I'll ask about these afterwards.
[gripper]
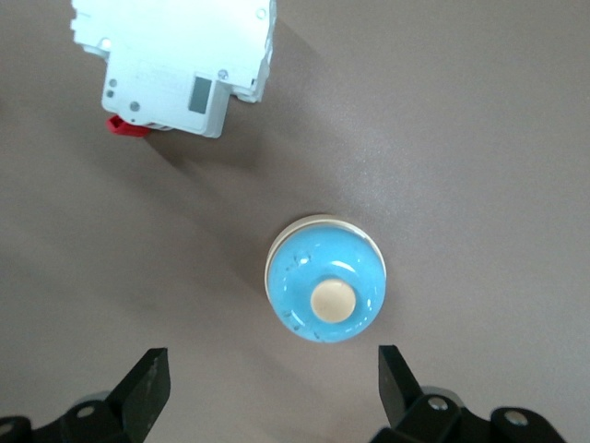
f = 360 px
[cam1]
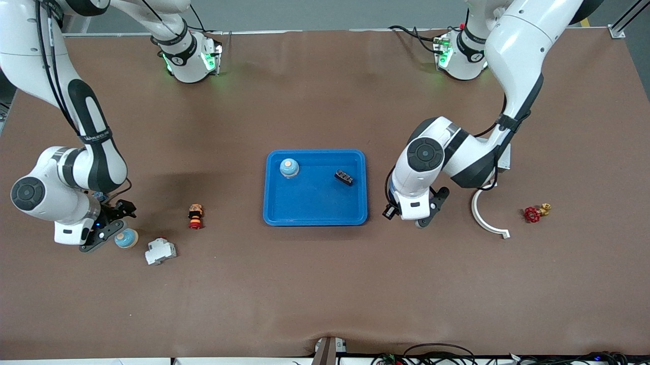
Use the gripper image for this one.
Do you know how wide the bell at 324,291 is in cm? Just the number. 6.0
